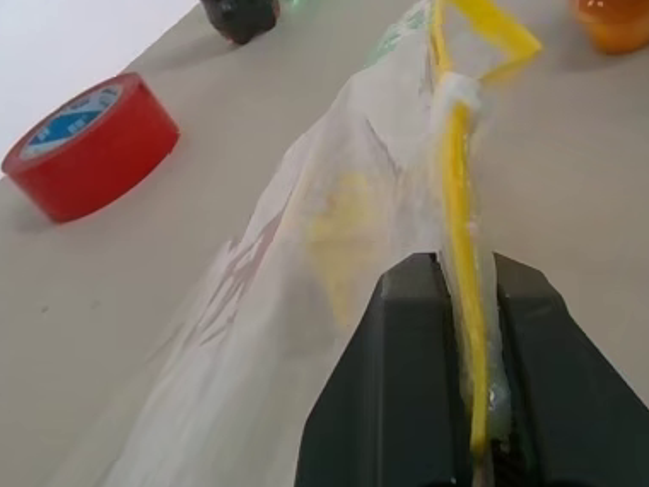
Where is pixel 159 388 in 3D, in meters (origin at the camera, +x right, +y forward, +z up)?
(-0.063, 0.268, -0.056)

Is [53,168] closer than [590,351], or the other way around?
[590,351]

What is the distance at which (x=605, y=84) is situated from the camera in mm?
263

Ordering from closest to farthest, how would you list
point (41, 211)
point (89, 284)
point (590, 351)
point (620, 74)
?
1. point (590, 351)
2. point (620, 74)
3. point (89, 284)
4. point (41, 211)

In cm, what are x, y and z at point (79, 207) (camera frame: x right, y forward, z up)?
(-16.1, 45.9, 2.4)

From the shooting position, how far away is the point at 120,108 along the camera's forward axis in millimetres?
453

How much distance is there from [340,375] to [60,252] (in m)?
0.402

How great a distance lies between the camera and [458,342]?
0.238 ft

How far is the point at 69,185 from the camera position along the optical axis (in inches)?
17.72

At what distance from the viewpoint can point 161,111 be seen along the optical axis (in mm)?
482

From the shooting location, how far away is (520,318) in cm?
7.2

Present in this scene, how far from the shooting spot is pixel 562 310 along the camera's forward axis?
2.90 inches

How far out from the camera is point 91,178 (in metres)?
0.451

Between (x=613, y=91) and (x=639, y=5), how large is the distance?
3.7 cm

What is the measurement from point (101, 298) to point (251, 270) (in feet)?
0.349

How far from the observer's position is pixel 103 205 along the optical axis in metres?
0.459

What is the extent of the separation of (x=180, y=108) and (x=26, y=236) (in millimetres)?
146

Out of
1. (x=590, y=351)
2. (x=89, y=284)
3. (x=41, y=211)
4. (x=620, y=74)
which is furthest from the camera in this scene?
(x=41, y=211)

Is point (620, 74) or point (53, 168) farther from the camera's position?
point (53, 168)

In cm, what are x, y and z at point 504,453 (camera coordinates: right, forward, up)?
(1.8, 6.5, -2.1)

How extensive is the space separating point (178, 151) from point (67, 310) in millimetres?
146
